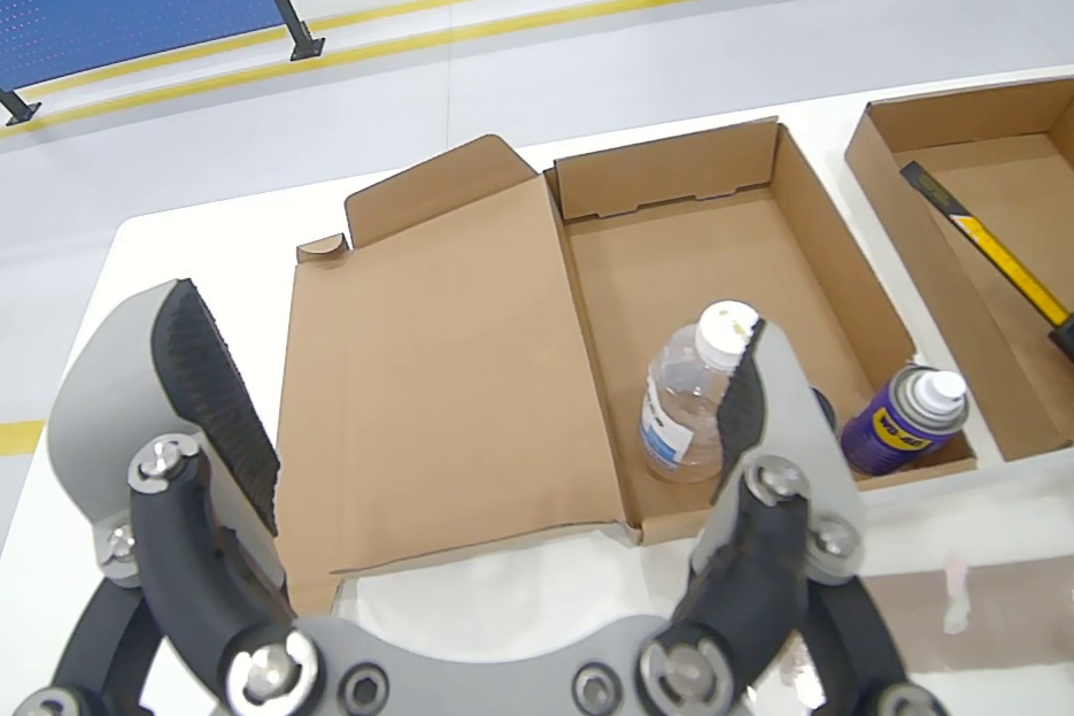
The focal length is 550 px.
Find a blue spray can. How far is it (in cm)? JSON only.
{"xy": [906, 410], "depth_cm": 31.1}
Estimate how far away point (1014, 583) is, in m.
0.331
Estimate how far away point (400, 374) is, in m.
0.456
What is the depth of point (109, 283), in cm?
60.9
